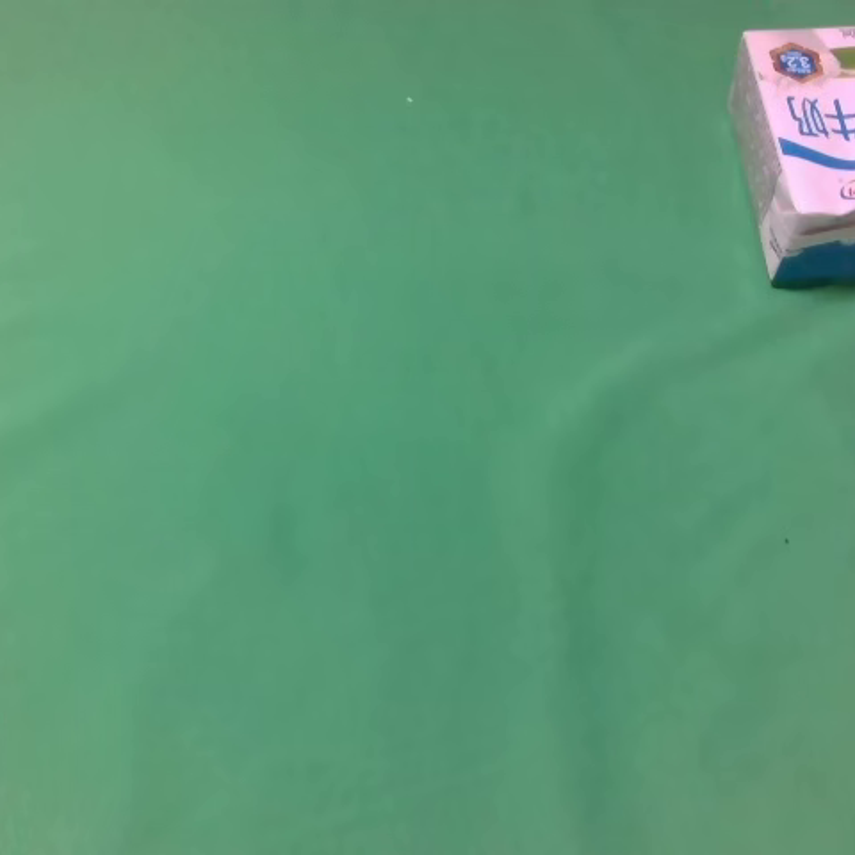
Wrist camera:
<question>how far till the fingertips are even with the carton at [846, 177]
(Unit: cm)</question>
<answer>30.7 centimetres</answer>
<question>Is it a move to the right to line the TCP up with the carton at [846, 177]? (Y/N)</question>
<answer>Y</answer>
